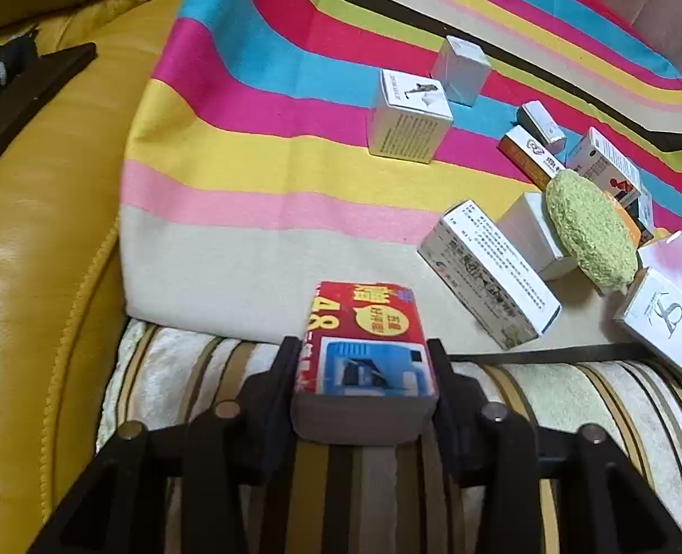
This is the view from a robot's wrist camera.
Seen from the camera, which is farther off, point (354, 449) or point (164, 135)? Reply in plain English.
Seen from the camera, of point (354, 449) and point (164, 135) the further one is point (164, 135).

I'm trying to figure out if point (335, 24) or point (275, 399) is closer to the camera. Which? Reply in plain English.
Comparing point (335, 24) and point (275, 399), the smaller distance from the camera belongs to point (275, 399).

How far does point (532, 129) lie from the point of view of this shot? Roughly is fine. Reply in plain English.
From where the picture was taken, point (532, 129) is about 23 cm away.

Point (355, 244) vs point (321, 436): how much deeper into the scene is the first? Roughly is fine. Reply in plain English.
Relative to point (321, 436), point (355, 244) is further back by 7 cm.

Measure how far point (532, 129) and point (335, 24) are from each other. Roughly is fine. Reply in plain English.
A string stretched from point (532, 129) to point (335, 24) would measure 20 cm.

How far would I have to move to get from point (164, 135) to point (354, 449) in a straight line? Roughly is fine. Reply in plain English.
A string stretched from point (164, 135) to point (354, 449) would measure 17 cm.

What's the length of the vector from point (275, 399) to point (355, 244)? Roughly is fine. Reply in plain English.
In the real scene, point (275, 399) and point (355, 244) are separated by 10 cm, point to point.

